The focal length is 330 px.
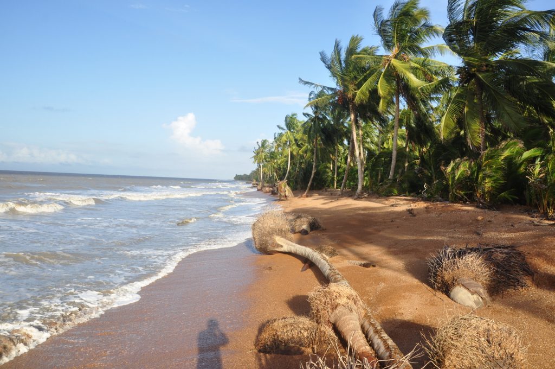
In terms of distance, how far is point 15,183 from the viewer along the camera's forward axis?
46.9 meters

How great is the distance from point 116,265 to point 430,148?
15429 millimetres

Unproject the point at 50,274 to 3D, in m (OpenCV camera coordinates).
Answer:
(-4.71, 1.87, 6.84)

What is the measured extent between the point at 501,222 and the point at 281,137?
43.4m

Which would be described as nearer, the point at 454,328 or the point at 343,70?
the point at 454,328

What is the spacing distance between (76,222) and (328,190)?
24140 mm

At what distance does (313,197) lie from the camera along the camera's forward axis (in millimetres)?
28031

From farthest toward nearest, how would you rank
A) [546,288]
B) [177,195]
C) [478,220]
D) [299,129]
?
[299,129] > [177,195] > [478,220] > [546,288]

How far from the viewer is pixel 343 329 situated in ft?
12.3

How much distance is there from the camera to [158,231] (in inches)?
508

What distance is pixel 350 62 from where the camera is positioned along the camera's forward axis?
67.2 ft

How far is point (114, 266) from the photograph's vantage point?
7680 millimetres

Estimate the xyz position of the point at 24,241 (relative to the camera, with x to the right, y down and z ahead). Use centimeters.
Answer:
(-755, 169, 985)

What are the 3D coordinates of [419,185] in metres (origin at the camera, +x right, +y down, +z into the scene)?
(7.59, 0.07, 17.66)

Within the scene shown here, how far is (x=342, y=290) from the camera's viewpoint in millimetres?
4141

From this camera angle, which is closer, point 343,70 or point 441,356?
point 441,356

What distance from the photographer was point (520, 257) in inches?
195

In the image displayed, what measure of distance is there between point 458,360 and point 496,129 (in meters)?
17.3

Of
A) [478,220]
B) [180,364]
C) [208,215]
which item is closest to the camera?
[180,364]

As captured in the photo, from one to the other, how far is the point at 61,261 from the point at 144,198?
961 inches

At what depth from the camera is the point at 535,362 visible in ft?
10.4

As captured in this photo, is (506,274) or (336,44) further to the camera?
(336,44)

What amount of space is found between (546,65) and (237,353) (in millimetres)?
13459
